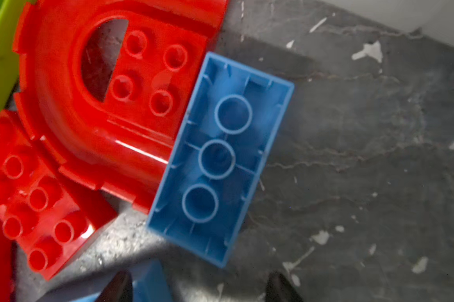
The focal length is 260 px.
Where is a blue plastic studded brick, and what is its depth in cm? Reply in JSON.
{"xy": [241, 98], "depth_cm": 9.2}
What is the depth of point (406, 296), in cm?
10.3
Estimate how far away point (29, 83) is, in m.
0.114
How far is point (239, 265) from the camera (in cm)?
11.4
